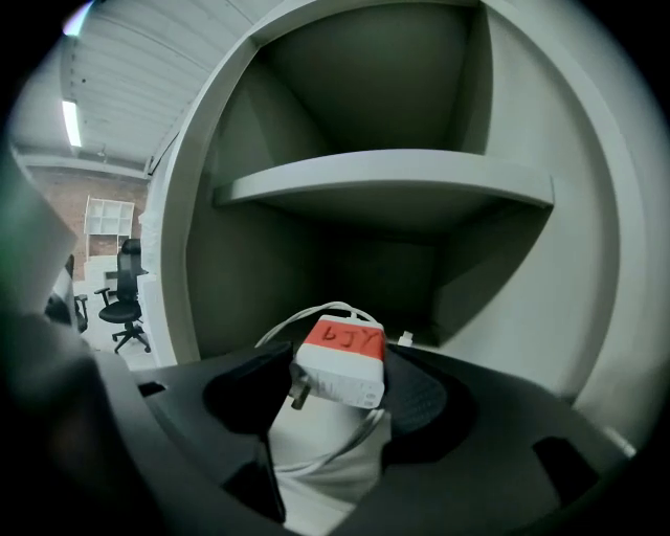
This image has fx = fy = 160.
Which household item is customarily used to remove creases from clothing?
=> An iron
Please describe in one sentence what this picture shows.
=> A dark gripper holds a white power adapter with a cable and a handwritten red label in front of pale, empty-looking shelving, with office chairs and a brick wall visible in the background at the left.
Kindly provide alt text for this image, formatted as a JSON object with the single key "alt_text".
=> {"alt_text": "Wide-angle view of a dark gripper holding a white charger with a red label in front of pale shelving, with office chairs to the left."}
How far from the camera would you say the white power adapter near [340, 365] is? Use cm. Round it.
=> It's about 8 cm away.
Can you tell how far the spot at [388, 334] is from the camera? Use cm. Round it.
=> Its depth is about 29 cm.
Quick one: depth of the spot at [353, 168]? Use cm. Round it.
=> Somewhere near 9 cm.
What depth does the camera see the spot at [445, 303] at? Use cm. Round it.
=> 26 cm.
